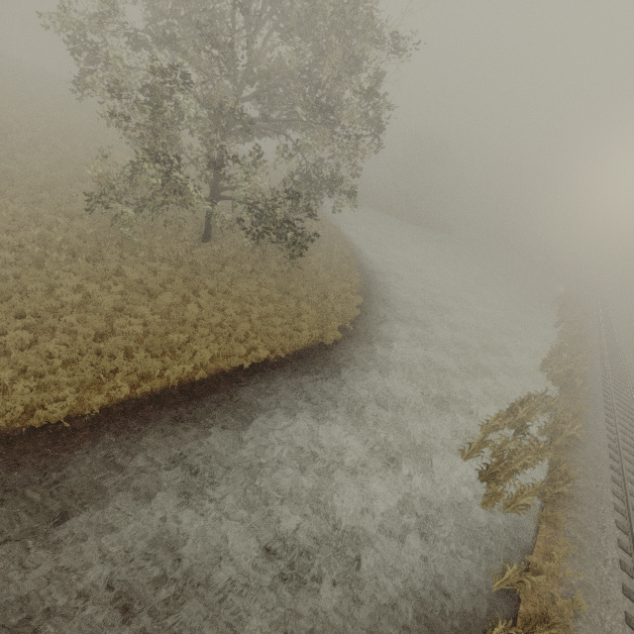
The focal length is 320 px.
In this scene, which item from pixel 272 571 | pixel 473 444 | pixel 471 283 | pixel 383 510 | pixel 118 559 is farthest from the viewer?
pixel 471 283

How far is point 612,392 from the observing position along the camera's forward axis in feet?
72.2

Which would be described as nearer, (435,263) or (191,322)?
(191,322)

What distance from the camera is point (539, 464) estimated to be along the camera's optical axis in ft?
43.7

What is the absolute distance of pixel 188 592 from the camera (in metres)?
6.74

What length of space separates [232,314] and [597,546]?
16101 millimetres

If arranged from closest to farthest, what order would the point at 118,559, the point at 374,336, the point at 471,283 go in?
the point at 118,559
the point at 374,336
the point at 471,283

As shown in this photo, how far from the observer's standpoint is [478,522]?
10852 mm

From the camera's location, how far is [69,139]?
22531 millimetres

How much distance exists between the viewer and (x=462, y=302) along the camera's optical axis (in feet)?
95.5

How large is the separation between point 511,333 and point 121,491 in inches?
1162

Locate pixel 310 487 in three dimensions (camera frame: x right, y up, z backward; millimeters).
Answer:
(-196, -5188, -9625)

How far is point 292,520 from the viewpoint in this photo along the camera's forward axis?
869 centimetres

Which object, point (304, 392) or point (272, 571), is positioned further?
point (304, 392)

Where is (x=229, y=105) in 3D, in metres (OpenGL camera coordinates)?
(-3.19, 7.70, -11.54)

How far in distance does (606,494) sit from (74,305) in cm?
2239

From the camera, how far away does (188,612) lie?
651 centimetres

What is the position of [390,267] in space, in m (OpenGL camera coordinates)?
(6.74, 4.48, -28.95)

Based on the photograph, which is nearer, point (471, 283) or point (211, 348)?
point (211, 348)

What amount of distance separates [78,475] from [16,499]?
1094mm

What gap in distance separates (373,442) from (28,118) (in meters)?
32.3
